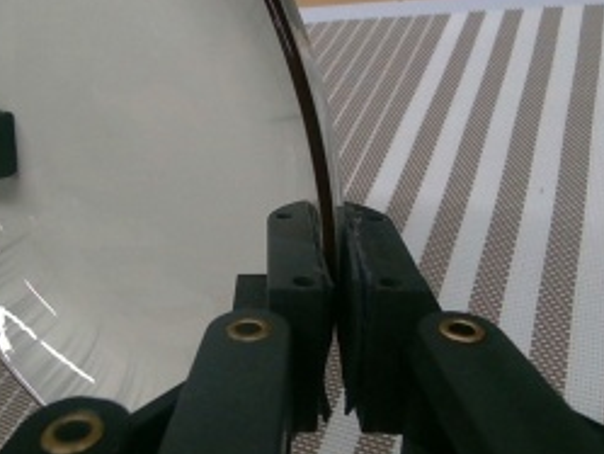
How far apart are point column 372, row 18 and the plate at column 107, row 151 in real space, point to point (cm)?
That's roughly 28.8 cm.
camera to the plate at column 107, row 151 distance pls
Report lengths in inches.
Around 6.3 in.
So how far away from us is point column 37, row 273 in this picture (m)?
Close to 0.183 m.
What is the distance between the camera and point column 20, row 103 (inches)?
Somewhere near 6.7 in.
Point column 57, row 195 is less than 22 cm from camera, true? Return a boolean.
true
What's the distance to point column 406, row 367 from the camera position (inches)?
Approximately 3.0 in.
